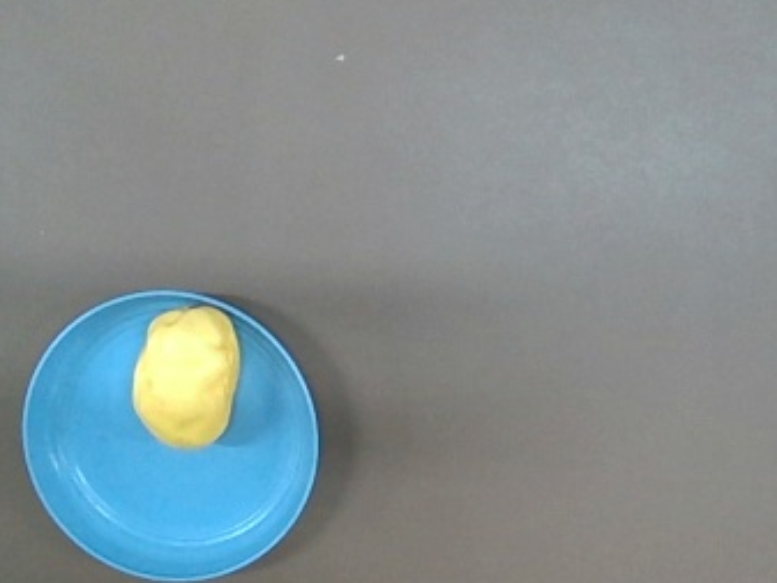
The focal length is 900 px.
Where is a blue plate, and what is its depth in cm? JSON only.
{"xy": [164, 512], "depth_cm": 61.1}
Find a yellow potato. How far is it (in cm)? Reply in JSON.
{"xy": [185, 379], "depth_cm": 54.9}
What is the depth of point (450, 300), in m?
0.593
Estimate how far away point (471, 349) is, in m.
0.597
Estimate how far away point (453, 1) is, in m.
0.568
